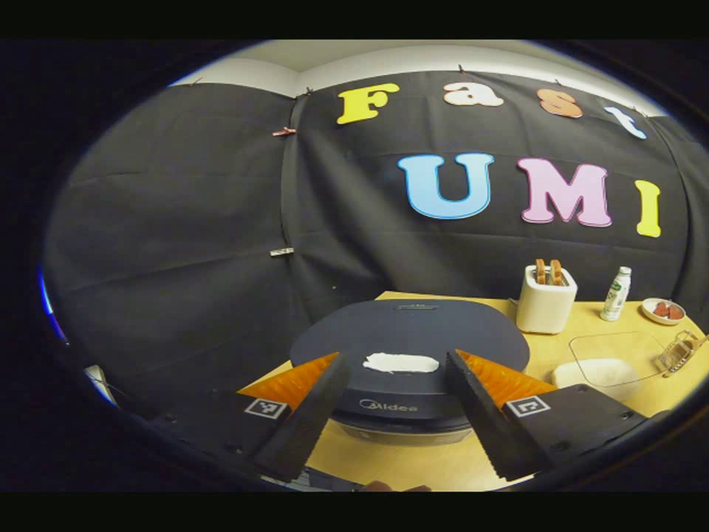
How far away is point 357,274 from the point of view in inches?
37.87

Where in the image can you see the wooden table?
(433, 462)

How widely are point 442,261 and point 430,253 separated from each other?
0.055m

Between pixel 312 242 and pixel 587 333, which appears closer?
pixel 587 333

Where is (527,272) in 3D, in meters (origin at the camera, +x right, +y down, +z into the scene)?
(0.439, 0.018, 0.484)

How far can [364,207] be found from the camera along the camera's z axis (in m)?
0.843

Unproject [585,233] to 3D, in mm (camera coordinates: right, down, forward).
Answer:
(767, -131, 501)

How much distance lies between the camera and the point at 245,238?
87.7cm

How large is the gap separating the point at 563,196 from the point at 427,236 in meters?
0.531

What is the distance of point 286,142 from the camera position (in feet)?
2.935

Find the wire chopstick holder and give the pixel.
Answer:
[675,352]

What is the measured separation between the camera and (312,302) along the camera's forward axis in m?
1.070

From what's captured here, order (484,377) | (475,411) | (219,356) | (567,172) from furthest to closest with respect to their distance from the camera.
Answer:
(219,356), (567,172), (484,377), (475,411)

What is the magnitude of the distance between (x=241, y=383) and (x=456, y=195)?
124.1cm

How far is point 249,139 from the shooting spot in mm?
784

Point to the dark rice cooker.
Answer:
(410, 337)

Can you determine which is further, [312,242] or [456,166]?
[312,242]

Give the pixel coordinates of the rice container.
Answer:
[606, 362]

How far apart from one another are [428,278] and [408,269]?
0.288ft

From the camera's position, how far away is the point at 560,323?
38.5 cm

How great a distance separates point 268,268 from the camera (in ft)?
3.182
